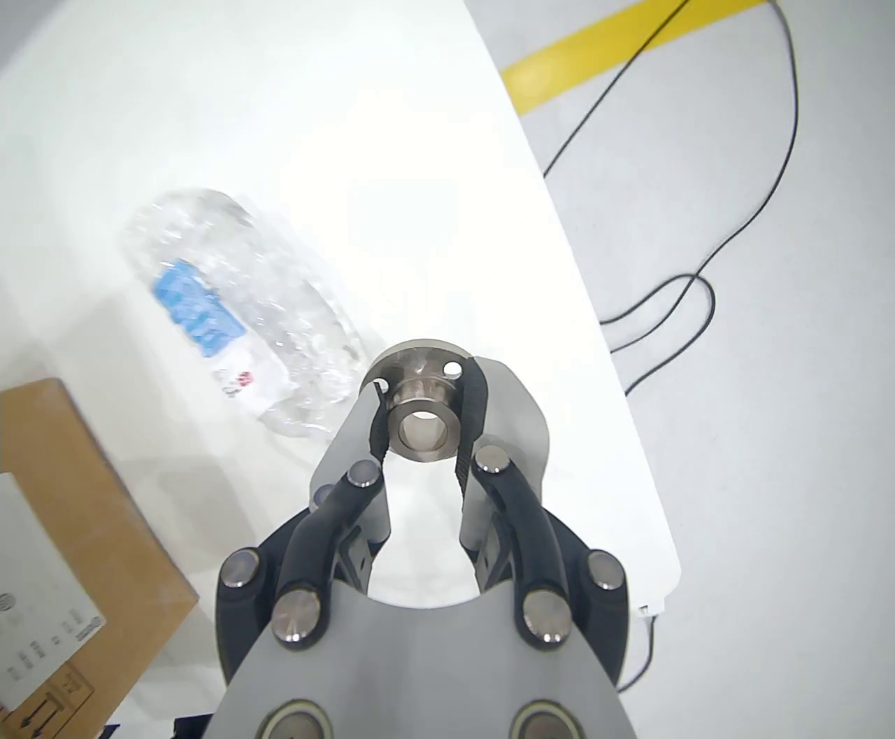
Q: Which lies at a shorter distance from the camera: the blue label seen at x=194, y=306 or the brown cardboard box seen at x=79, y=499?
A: The blue label.
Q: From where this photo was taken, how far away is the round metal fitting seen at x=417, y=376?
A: 12.8 centimeters.
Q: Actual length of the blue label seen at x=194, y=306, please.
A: 4.8 centimeters.
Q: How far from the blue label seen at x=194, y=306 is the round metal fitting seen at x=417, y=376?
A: 13.6 centimeters.
